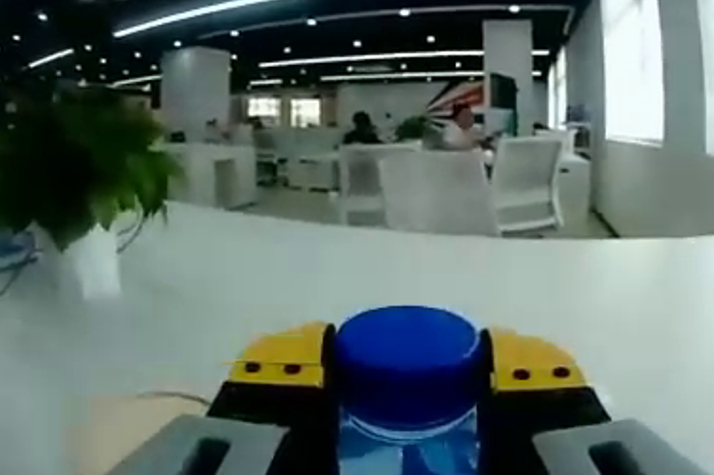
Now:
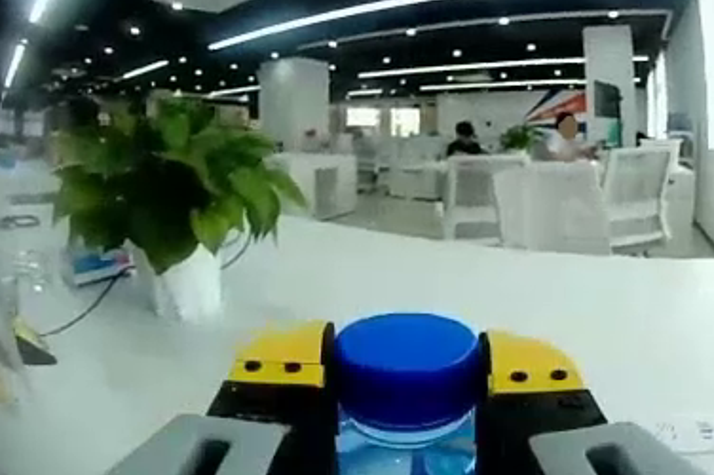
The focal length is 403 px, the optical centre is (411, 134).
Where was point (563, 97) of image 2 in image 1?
[462, 89]
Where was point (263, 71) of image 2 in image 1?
[165, 60]
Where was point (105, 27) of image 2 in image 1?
[14, 13]
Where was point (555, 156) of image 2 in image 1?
[451, 146]
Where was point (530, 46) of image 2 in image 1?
[430, 38]
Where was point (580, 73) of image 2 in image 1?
[479, 65]
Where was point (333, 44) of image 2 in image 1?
[235, 33]
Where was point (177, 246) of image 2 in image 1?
[76, 225]
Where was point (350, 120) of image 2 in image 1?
[251, 110]
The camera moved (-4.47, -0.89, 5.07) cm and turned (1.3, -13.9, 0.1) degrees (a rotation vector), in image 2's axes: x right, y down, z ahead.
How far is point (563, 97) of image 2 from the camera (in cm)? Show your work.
Same point in image 1: (462, 89)
Lens distortion: too large to triangulate
Estimated depth ≈ 490.9 cm
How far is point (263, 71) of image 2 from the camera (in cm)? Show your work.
Same point in image 1: (165, 60)
Lens distortion: too large to triangulate
Estimated depth ≈ 529.9 cm
